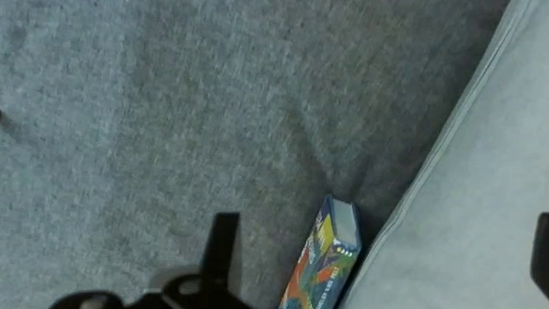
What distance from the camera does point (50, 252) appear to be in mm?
829

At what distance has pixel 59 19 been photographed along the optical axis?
686 millimetres

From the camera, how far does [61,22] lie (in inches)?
27.06

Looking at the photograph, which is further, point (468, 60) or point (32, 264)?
point (32, 264)

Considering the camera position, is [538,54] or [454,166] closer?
[538,54]

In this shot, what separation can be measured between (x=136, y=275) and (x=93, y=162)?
178 mm

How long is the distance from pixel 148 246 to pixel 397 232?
38.8 cm

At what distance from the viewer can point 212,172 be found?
0.720 metres

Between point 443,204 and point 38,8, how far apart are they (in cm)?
53.8

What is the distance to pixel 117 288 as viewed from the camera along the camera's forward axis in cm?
81.3

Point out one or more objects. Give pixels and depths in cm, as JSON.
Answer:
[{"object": "grey bed", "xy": [164, 88], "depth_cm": 68.7}, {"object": "thick book", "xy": [322, 267], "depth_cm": 60.7}]

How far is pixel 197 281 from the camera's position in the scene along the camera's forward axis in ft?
0.383

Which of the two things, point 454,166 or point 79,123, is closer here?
point 454,166

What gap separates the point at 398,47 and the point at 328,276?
0.867ft

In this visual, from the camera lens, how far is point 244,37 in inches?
25.14

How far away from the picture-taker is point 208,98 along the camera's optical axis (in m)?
0.679

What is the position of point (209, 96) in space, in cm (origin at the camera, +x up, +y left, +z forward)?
(7.2, 8.1, 67.8)

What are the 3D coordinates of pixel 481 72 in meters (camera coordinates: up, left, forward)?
(0.079, -0.200, 0.525)
